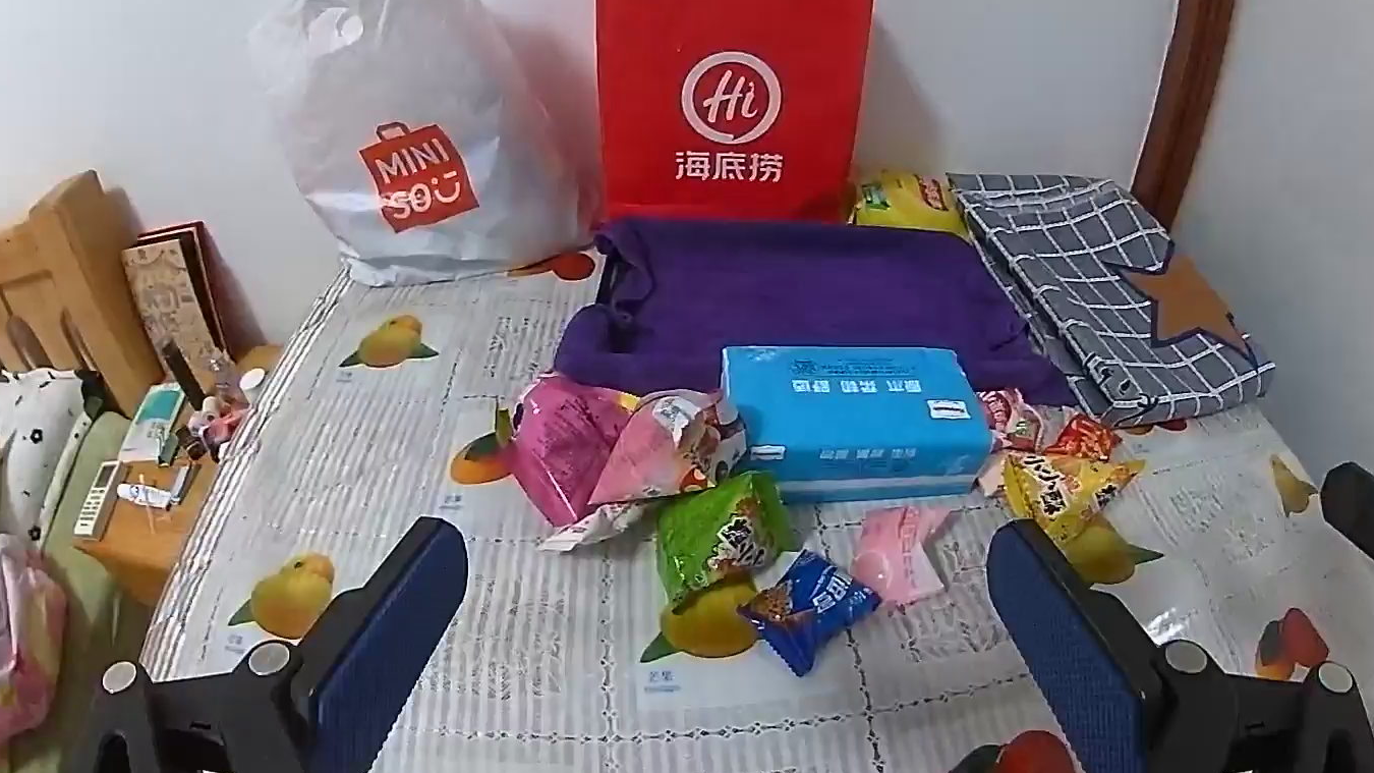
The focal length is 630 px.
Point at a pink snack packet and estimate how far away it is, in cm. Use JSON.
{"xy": [890, 559], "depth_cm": 30.8}
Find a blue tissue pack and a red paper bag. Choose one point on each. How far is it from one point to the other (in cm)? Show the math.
Blue tissue pack: at (839, 421), depth ≈ 34.2 cm
Red paper bag: at (731, 67), depth ≈ 48.9 cm
Gap in the image plane ≈ 28.1 cm
Depth gap = 48.9 - 34.2 = 14.7 cm
Distance = sqrt(gap in the image plane^2 + depth gap^2) = sqrt(28.1^2 + 14.7^2) = 31.7 cm
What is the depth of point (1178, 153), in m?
0.63
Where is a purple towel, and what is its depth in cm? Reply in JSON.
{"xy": [686, 292], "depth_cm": 53.1}
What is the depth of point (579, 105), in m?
0.60
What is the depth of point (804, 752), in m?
0.24
